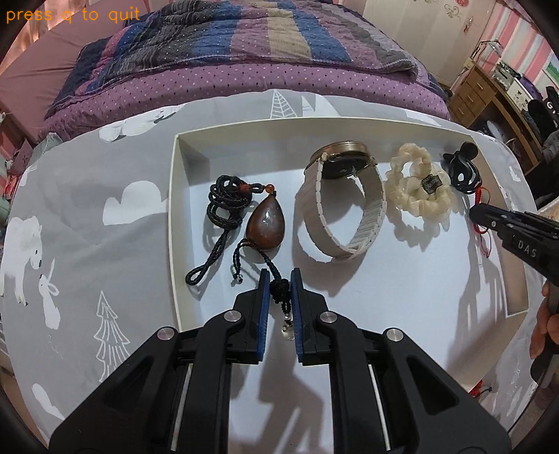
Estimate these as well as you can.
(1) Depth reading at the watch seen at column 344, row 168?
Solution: ~13.9 cm
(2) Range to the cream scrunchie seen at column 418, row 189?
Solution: ~15.3 cm
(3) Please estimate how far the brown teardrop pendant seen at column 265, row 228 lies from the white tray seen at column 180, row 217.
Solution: ~5.2 cm
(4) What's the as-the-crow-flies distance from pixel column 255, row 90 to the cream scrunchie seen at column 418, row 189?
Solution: ~72.9 cm
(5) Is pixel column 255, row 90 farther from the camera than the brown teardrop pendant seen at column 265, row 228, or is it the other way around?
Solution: Pixel column 255, row 90
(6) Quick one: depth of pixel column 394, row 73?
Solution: ~70.1 cm
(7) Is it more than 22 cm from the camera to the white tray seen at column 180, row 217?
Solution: No
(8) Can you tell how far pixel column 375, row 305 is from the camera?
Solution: ~13.0 cm
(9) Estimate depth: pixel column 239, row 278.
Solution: ~12.9 cm
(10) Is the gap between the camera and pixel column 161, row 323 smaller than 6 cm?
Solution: No
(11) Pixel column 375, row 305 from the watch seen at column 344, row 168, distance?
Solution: ~9.6 cm
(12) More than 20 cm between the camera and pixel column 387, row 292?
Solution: No
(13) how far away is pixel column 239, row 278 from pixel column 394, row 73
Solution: ~106.4 cm
